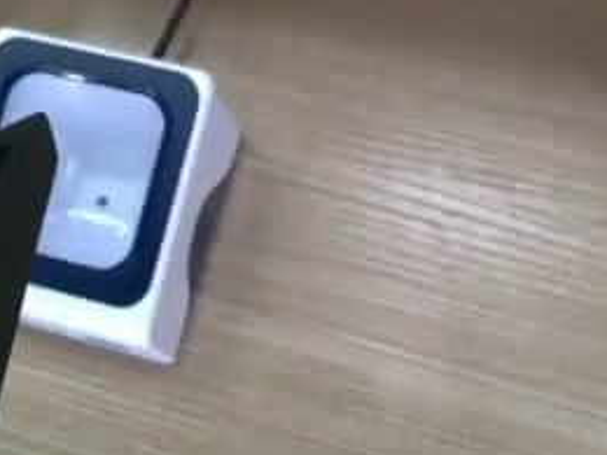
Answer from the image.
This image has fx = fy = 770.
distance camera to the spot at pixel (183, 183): 272 mm.
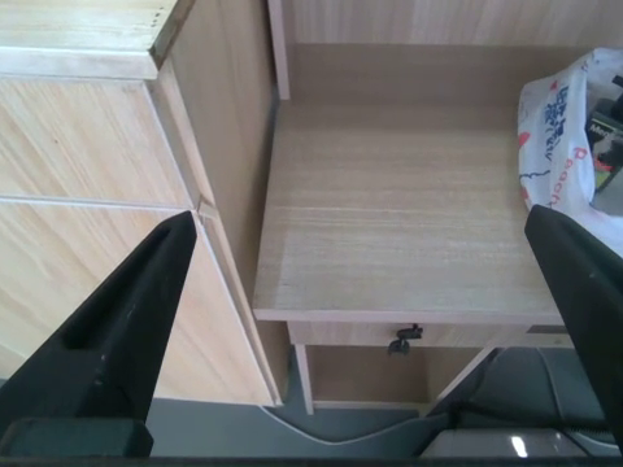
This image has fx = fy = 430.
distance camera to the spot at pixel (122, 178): 348 mm.
